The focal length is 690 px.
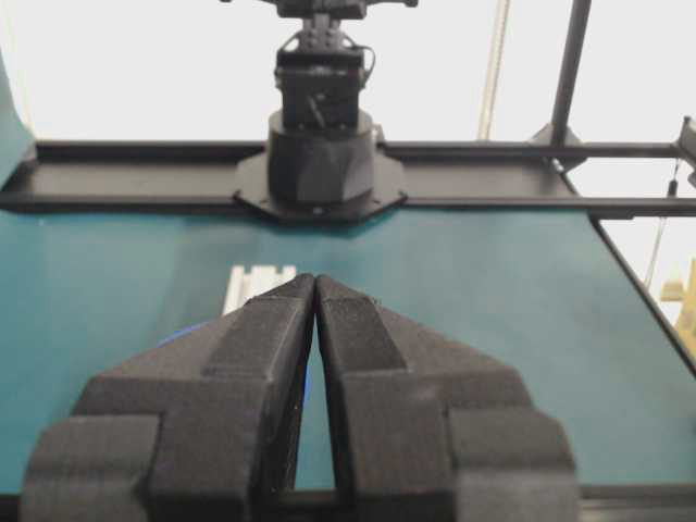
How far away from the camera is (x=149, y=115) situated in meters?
1.449

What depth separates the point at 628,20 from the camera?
148.1 cm

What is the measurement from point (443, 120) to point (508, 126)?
5.86 inches

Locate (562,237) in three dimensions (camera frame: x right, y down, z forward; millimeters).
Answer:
(254, -21, 771)

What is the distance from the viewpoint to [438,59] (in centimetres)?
142.6

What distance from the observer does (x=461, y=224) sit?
790 millimetres

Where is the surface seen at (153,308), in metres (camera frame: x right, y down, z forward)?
(-0.168, 0.048, 0.642)

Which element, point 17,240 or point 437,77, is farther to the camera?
point 437,77

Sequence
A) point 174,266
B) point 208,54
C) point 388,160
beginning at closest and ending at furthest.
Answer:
point 174,266 < point 388,160 < point 208,54

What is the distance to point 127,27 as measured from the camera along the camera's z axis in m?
1.353

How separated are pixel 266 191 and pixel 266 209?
42 millimetres

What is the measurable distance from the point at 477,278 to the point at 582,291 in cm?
10.2

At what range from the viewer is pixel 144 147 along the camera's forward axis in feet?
3.019

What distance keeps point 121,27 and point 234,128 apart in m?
0.294

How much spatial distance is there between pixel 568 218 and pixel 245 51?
0.811 m

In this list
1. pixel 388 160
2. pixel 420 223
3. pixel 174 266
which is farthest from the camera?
pixel 388 160

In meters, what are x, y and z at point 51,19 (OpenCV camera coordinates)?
(-0.555, -0.466, 1.349)

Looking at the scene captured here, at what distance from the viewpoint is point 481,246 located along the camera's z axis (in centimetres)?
75.0

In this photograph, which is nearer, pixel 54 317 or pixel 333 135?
pixel 54 317

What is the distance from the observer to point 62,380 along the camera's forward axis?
563 millimetres

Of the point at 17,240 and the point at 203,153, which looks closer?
the point at 17,240

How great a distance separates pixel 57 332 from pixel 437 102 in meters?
1.060

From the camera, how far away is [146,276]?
0.688 meters
